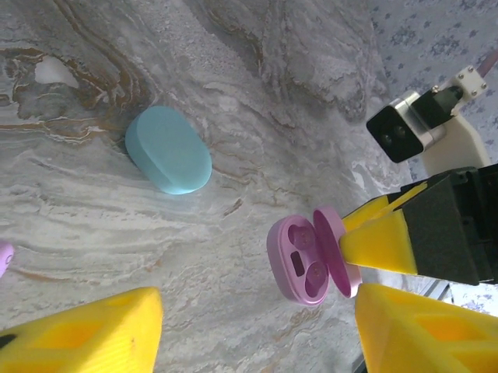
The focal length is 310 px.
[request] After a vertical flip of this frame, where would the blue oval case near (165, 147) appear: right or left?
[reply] left
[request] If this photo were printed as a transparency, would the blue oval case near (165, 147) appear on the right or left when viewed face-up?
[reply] left
